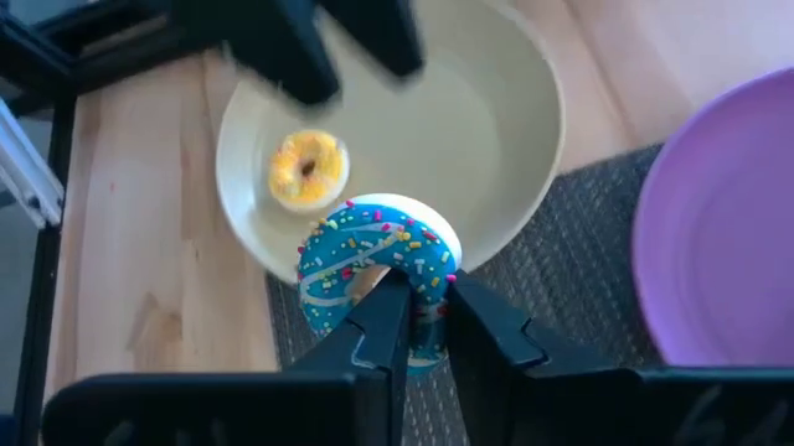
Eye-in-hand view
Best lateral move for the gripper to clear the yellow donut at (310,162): right.
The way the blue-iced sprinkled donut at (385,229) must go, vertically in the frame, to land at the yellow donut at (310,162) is up.
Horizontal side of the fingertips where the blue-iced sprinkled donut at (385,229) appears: left
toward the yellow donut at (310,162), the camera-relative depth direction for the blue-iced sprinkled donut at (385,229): farther
